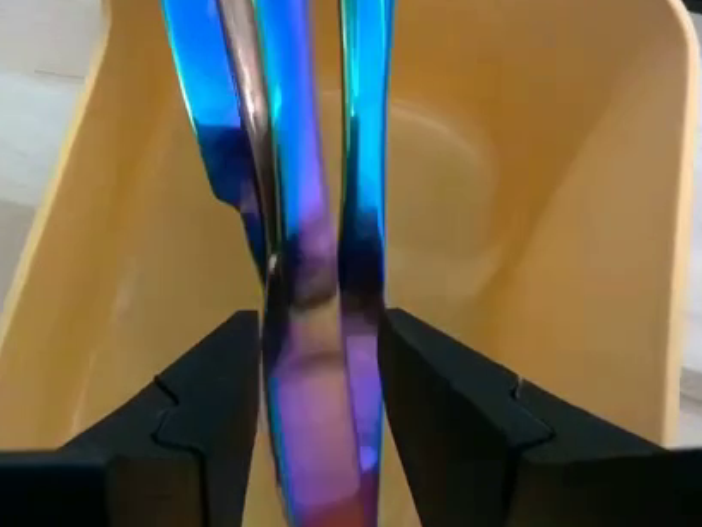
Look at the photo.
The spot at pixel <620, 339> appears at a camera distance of thirteen centimetres.
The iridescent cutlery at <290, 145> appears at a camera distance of ten centimetres.
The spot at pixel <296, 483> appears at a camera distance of eleven centimetres.
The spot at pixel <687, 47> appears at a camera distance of thirteen centimetres.
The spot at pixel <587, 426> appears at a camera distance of seven centimetres.
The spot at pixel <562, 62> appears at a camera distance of sixteen centimetres.
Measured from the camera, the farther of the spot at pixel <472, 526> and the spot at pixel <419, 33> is the spot at pixel <419, 33>.
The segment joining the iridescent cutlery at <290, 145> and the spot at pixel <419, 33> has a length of nine centimetres.
